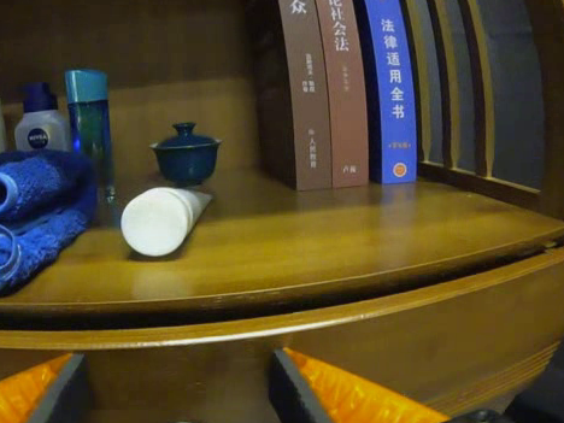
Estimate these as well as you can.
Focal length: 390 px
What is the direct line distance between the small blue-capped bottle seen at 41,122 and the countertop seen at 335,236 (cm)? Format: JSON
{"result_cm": 30.2}
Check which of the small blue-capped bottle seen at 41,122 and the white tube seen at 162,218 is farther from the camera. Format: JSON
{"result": "small blue-capped bottle"}
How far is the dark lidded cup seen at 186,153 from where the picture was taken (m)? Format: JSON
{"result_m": 0.364}
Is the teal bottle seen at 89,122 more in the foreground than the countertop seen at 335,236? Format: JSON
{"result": false}
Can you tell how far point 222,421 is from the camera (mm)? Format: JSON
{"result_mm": 137}
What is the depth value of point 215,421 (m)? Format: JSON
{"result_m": 0.136}
